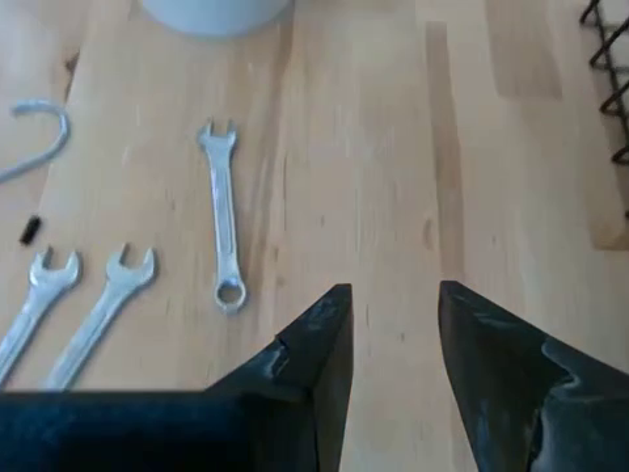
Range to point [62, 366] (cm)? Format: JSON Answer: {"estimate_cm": 21.1}
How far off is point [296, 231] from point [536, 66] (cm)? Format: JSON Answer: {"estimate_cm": 19.3}
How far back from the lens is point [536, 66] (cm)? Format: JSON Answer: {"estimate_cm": 26.5}
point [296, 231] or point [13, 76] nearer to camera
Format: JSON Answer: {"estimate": "point [296, 231]"}
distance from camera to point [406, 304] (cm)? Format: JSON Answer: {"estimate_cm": 21.8}
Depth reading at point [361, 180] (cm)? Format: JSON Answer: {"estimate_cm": 24.2}
